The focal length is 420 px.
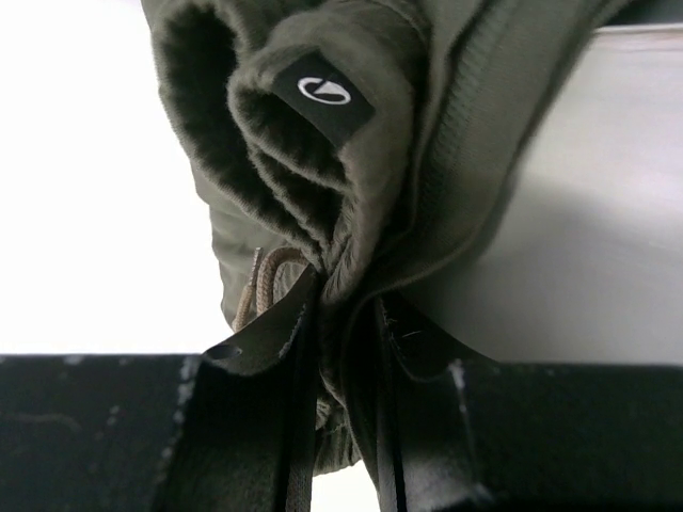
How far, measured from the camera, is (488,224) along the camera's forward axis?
4.68 inches

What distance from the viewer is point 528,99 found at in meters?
0.102

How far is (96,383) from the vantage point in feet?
0.115

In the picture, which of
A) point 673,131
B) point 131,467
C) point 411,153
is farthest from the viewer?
point 411,153

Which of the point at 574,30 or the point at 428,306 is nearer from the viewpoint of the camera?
the point at 574,30

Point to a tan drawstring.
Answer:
(261, 280)

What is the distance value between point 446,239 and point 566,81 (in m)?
0.050

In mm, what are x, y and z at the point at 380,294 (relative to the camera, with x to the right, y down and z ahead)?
(10, 14, 116)

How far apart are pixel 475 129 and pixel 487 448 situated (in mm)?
93

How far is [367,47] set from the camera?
0.104 m

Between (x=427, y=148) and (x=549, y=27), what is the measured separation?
0.131ft

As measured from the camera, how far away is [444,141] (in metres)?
0.112

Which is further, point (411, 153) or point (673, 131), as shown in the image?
point (411, 153)

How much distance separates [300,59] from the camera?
10.4cm

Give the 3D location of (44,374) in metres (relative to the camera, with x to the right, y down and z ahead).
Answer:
(-0.027, 0.012, 0.035)

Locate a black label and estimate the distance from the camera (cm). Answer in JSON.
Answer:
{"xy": [322, 95], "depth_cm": 10.4}

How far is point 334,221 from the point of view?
4.99 inches

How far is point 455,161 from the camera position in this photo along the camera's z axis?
0.371 ft

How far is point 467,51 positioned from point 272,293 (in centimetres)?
10.4
